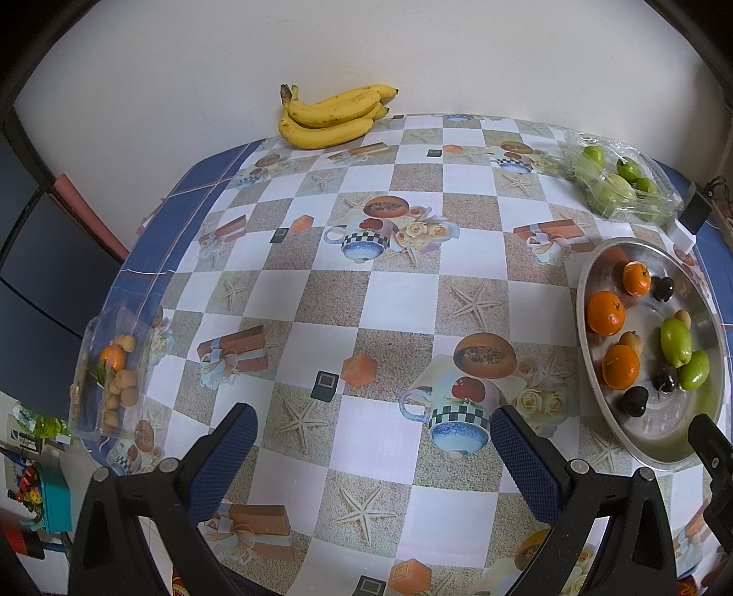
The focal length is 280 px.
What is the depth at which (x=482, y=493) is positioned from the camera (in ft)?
0.551

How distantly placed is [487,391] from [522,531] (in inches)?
4.71

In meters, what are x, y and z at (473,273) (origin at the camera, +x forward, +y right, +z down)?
(0.250, 0.095, -0.046)

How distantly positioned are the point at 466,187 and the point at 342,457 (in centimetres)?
31.8

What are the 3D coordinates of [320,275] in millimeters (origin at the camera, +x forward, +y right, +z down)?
(285, -53, -49)

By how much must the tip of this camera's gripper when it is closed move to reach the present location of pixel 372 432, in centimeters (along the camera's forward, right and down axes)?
(7.5, 0.1, 4.9)

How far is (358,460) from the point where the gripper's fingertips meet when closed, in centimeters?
9.8

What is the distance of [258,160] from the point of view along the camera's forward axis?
448 millimetres

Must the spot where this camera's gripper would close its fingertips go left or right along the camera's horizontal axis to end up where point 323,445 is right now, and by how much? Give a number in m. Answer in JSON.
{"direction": "left", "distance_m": 0.038}

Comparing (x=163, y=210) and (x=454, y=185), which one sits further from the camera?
(x=163, y=210)

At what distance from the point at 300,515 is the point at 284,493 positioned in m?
0.023

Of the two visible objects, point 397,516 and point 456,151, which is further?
point 456,151

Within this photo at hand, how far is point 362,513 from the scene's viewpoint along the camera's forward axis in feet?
0.583

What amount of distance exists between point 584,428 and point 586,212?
0.257 meters

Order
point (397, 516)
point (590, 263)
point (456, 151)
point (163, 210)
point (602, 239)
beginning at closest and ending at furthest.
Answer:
point (397, 516) < point (590, 263) < point (602, 239) < point (456, 151) < point (163, 210)

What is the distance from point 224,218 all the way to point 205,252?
0.217ft

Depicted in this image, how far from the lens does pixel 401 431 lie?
201 millimetres

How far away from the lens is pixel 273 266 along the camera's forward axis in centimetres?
30.5

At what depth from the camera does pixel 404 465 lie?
190 millimetres

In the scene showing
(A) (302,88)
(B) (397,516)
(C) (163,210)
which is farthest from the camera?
(C) (163,210)

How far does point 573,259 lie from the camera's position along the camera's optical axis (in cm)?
23.3

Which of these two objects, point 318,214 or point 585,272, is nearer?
point 585,272

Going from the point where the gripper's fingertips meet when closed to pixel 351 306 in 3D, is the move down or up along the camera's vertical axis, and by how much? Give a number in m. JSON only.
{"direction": "up", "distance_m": 0.050}

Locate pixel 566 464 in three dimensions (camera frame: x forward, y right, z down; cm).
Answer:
(6.3, 6.0, 4.4)

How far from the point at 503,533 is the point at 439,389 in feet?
0.425

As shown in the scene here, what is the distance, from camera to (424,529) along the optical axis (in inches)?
6.46

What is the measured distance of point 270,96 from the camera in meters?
0.410
